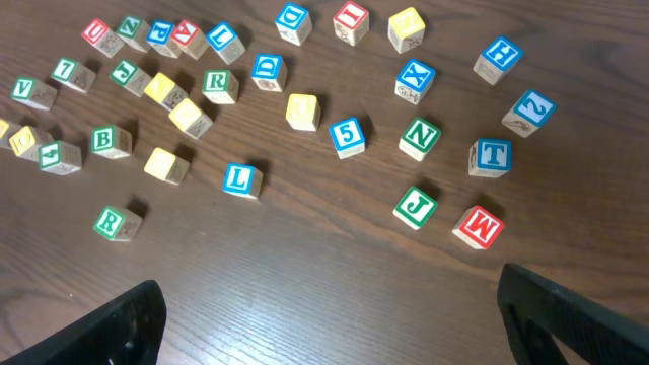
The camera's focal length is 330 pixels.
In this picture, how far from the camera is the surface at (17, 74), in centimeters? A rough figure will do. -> 47 centimeters
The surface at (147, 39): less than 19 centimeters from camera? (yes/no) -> no
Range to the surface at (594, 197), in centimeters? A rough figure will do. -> 32 centimeters
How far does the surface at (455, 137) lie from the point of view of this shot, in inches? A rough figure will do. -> 14 inches
